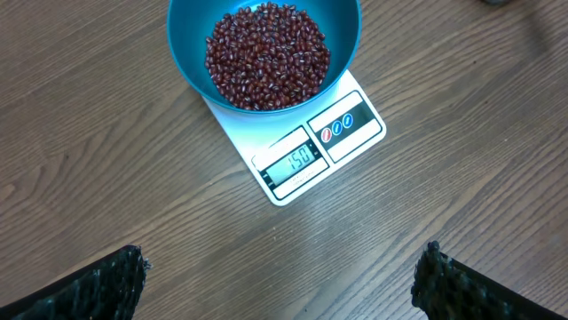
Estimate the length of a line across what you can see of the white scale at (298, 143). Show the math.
True size ≈ 15.0 cm
Opposite edges: (240, 154), (353, 79)
Size in pixels = sqrt((353 - 240)^2 + (154 - 79)^2) = 136 px
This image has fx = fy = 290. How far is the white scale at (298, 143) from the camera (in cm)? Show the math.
Distance from the camera = focal length * true size / size in pixels = 290 * 15.0 / 136 = 32.0 cm
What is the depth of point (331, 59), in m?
0.296
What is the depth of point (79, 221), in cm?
32.4
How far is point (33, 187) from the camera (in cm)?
33.0
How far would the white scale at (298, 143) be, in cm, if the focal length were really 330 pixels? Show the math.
Distance from the camera = focal length * true size / size in pixels = 330 * 15.0 / 136 = 36.4 cm
